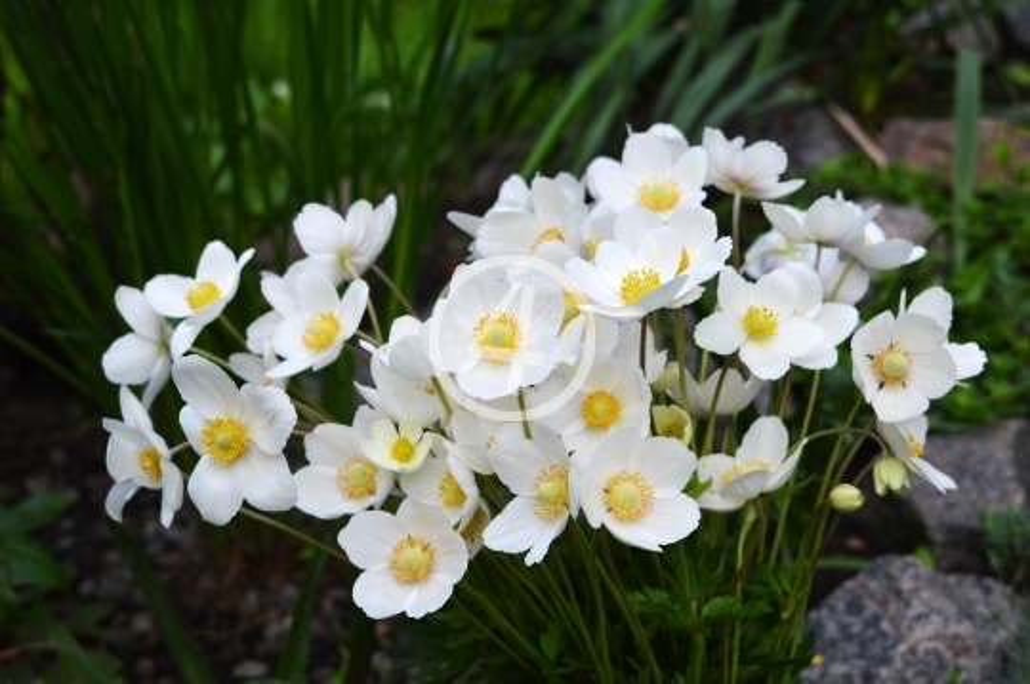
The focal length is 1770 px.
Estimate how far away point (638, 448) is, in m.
0.67
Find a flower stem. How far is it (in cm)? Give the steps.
Location: (294, 534)
Opposite edges: (241, 507), (350, 559)
Size in pixels = √((350 − 241)² + (559 − 507)²) = 121 px
Physical size ≈ 5.0 cm
Distance = focal length × physical size / size in pixels = 1770 × 5.0 / 121 = 73.1 cm
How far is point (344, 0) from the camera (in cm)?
100.0
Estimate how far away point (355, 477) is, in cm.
71.6
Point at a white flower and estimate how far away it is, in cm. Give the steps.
Location: (235, 441)
Opposite edges: (205, 359), (262, 509)
Size in pixels = √((262 − 205)² + (509 − 359)²) = 160 px
Physical size ≈ 6.2 cm
Distance = focal length × physical size / size in pixels = 1770 × 6.2 / 160 = 68.6 cm
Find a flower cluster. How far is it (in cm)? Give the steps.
Location: (531, 368)
Opposite edges: (111, 437), (950, 300)
Size in pixels = √((950 − 111)² + (437 − 300)²) = 850 px
Physical size ≈ 33.6 cm
Distance = focal length × physical size / size in pixels = 1770 × 33.6 / 850 = 70.0 cm
